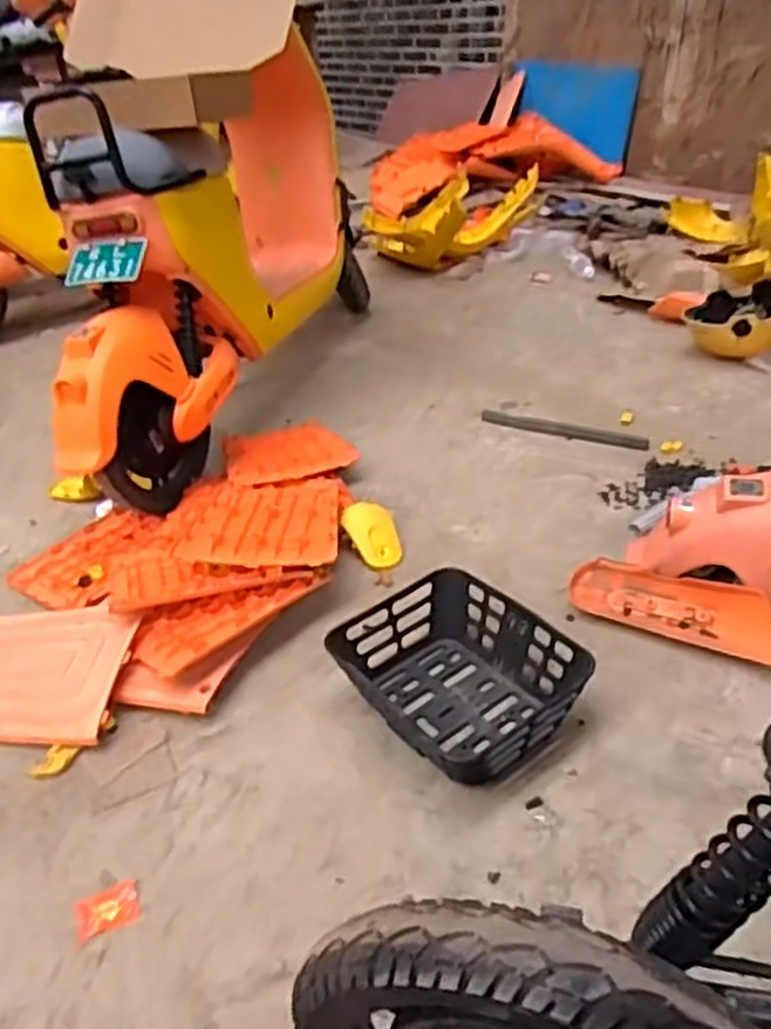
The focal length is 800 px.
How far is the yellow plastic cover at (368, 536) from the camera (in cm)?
151.9
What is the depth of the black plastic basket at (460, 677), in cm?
117.7
